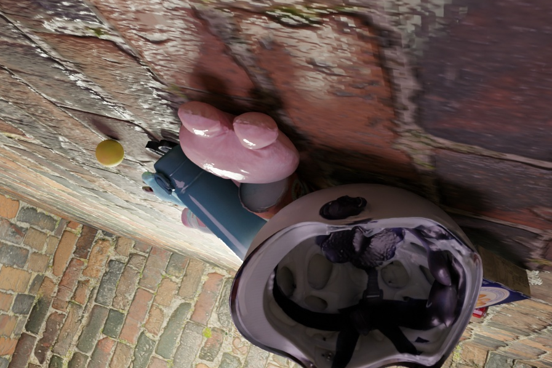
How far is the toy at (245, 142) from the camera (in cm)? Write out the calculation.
Endpoints: (179, 136), (299, 157)
Actual span ≈ 11.6 cm
Span in the image = √((299 - 179)² + (157 - 136)²) = 122 px
Focal length ≈ 560 px
Distance from the camera = focal length · actual span / span in the image = 560 · 11.6 / 122 = 53.2 cm
